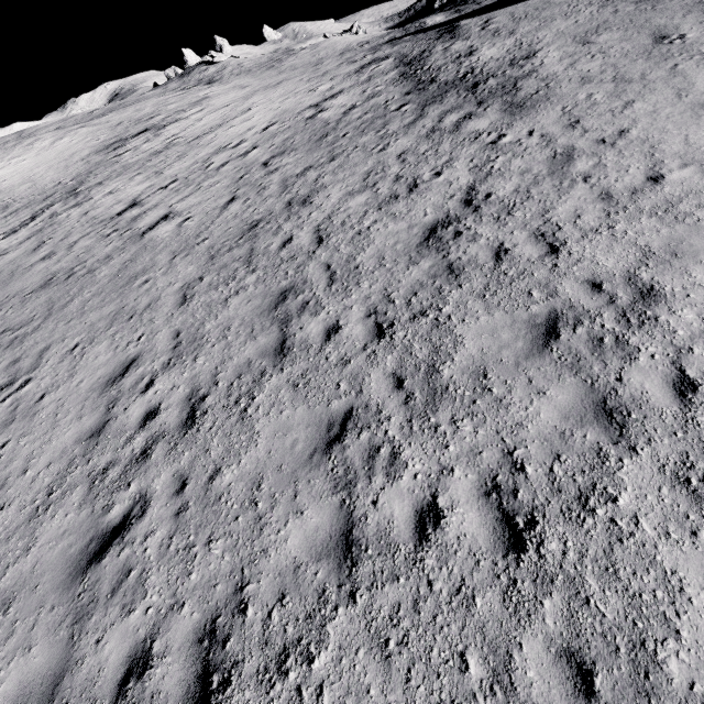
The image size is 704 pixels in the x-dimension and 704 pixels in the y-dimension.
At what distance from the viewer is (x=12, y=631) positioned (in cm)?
509

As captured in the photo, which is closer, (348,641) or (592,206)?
(348,641)

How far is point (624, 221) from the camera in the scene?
7480 millimetres

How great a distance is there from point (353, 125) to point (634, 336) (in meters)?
13.9

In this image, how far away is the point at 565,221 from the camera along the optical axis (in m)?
7.93

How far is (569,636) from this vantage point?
3.71 m

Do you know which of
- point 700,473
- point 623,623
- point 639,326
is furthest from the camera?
point 639,326

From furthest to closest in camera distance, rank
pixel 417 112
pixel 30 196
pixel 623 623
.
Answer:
pixel 30 196 → pixel 417 112 → pixel 623 623

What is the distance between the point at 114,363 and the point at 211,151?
44.7 ft

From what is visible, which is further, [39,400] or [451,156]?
[451,156]

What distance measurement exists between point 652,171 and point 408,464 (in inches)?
359

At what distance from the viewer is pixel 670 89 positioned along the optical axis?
10.4 meters

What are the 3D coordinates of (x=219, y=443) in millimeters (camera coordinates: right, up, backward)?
(-2401, -1663, -6375)

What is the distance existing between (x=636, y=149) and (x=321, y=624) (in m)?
12.3

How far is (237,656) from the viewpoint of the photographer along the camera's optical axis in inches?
167

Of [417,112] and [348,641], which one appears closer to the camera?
[348,641]

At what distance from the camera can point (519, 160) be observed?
10.0 m

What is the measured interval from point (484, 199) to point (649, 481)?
7.43 meters

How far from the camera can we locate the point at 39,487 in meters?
6.75

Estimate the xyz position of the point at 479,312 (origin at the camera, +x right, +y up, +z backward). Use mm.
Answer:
(2480, 762, -6871)

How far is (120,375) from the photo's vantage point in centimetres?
829

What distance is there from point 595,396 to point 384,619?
425cm

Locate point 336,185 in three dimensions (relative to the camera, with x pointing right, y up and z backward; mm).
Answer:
(-537, 5611, -11852)
